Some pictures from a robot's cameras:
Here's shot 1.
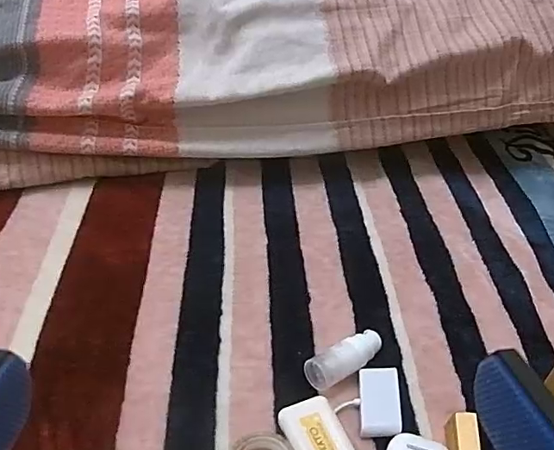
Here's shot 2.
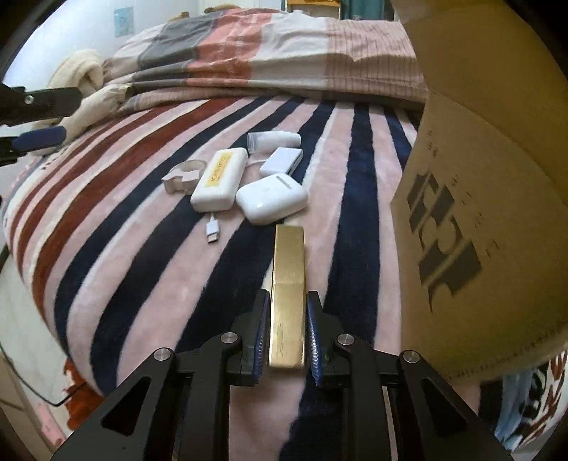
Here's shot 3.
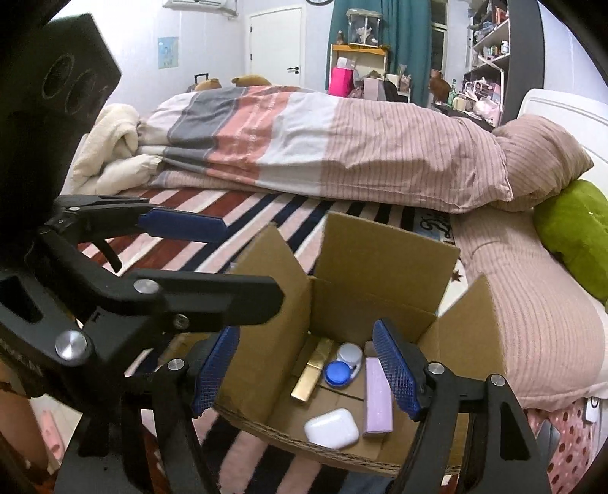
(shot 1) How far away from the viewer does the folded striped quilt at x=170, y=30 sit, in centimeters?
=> 51.9cm, roughly.
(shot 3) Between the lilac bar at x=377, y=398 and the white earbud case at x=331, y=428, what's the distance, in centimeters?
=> Just about 5.5cm.
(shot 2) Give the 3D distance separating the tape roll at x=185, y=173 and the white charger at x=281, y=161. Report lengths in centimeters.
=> I'd say 9.2cm.
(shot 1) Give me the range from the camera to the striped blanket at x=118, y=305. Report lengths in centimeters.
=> That's 40.2cm.
